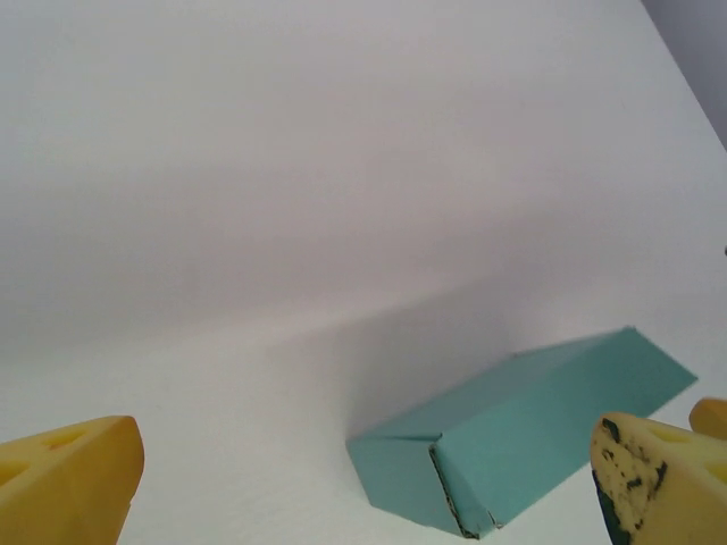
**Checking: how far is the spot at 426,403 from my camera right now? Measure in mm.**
290 millimetres or so.

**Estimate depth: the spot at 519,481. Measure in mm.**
Estimated at 178 millimetres.

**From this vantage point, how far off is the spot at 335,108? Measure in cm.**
35.5 centimetres, roughly.

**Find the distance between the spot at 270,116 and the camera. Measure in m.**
That's 0.331 metres.

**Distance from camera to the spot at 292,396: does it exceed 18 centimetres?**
yes

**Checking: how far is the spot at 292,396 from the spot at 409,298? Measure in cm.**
Best guess: 10.8 centimetres.

